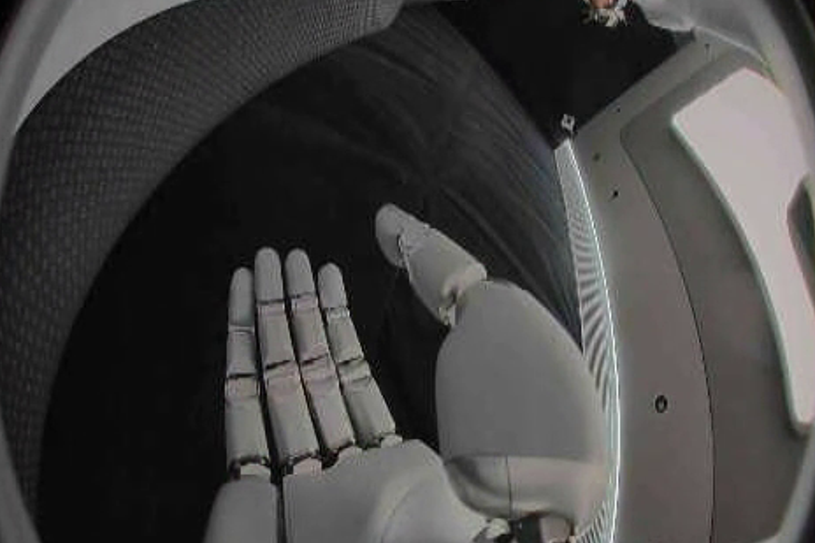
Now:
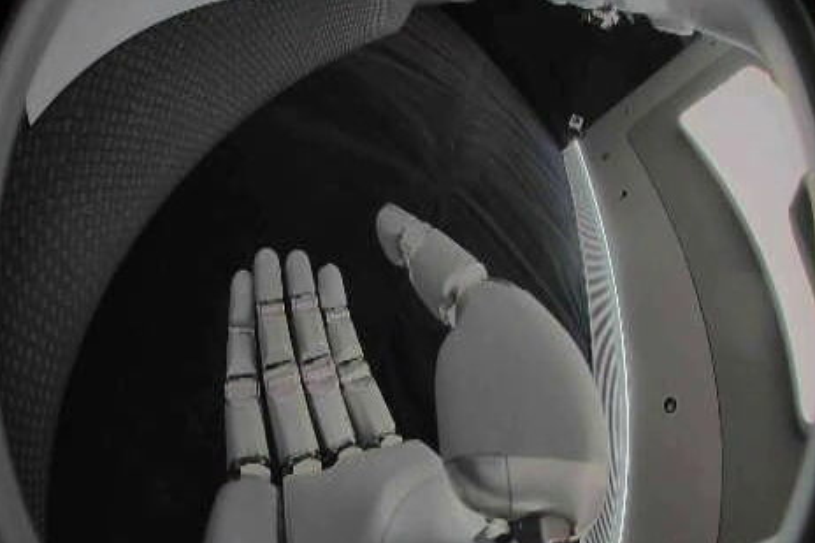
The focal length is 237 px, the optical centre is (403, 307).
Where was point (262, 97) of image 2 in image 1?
[244, 95]
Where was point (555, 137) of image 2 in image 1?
[547, 137]
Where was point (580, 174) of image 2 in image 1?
[571, 174]
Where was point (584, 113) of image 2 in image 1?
[575, 113]
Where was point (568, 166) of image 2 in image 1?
[560, 165]
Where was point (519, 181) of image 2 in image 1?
[509, 181]
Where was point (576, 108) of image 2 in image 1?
[568, 108]
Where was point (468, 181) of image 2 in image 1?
[458, 180]
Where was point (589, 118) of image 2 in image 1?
[580, 118]
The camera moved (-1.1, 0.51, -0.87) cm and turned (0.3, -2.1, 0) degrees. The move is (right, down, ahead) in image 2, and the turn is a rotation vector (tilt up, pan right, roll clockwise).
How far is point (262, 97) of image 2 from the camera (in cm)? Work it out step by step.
Match in image 1: (244, 95)
Lens distortion: too large to triangulate
Depth by eye: about 24.5 cm
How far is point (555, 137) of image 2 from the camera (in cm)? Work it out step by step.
Match in image 1: (547, 137)
Lens distortion: too large to triangulate
Depth by eye: about 238.1 cm
